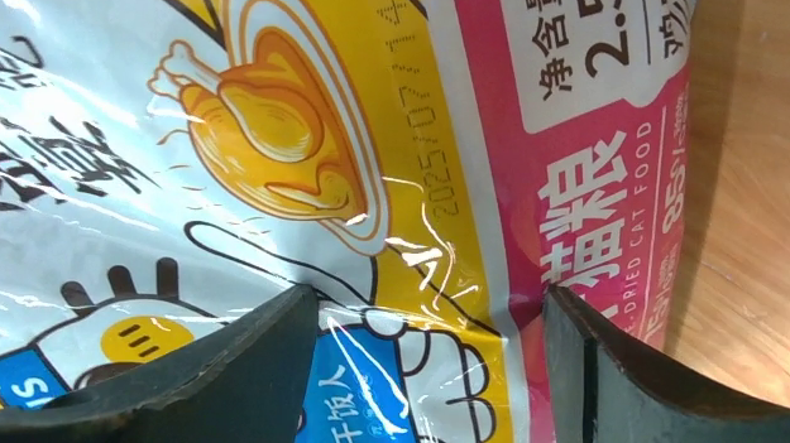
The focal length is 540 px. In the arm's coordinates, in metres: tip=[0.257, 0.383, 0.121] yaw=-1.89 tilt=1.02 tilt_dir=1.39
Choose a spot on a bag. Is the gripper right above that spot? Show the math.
Bag: at (238, 112)
Where the gripper would land: (695, 142)
Offset right in the image ≈ -0.027 m
Offset up in the image ≈ 0.059 m
Image right, in the arm's axes = (cos(yaw), sin(yaw)) = (cos(-1.89), sin(-1.89)) = (-0.314, -0.949)
Image up, in the arm's axes = (-sin(yaw), cos(yaw)) = (0.949, -0.314)
Move = offset right * image right + offset up * image up = -0.027 * (-0.314, -0.949) + 0.059 * (0.949, -0.314) = (0.064, 0.007) m
New position = tip + move = (0.257, 0.383) + (0.064, 0.007) = (0.321, 0.390) m
Distance to move = sqrt(0.064^2 + 0.007^2) = 0.064 m
Lined up (within 0.02 m)? 0.064 >= 0.02, so no
